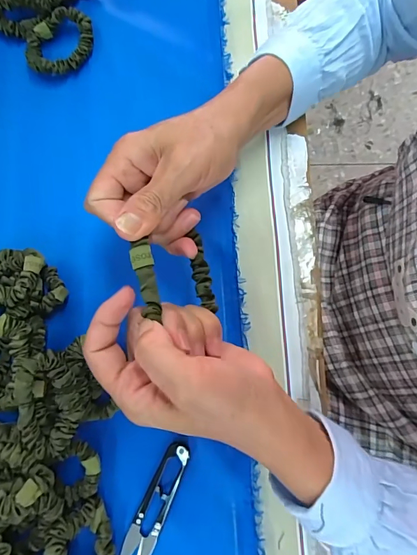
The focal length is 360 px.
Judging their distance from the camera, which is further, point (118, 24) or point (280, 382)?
point (118, 24)

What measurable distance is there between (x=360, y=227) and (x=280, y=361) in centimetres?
17.8

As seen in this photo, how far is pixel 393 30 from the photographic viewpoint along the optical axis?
1.003ft

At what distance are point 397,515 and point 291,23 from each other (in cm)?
35.2

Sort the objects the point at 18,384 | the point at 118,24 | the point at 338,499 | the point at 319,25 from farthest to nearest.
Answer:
the point at 118,24, the point at 319,25, the point at 18,384, the point at 338,499

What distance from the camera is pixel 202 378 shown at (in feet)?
0.661

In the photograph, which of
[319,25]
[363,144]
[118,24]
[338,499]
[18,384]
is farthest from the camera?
[363,144]

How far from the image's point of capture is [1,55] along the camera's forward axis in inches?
13.34

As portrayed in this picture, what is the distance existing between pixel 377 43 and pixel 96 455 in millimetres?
422

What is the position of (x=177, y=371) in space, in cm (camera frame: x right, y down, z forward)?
(-1.8, 4.9, 20.1)

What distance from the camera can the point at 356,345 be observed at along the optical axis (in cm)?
39.9

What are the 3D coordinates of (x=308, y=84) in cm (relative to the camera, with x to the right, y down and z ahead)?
(8.2, -16.1, 29.7)

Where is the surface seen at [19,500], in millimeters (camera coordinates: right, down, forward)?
(-128, 149, 248)

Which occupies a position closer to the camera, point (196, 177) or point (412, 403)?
point (196, 177)

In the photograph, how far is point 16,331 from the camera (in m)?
0.273

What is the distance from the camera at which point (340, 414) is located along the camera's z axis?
392 millimetres

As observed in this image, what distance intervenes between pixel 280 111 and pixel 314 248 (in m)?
0.123

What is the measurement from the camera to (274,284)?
32.6 centimetres

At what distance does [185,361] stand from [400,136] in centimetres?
124.4

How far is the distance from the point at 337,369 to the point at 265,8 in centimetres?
37.0

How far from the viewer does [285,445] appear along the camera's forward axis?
21.7 cm

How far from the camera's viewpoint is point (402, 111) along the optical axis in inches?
45.77

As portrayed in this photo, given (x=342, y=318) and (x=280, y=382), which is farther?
(x=342, y=318)
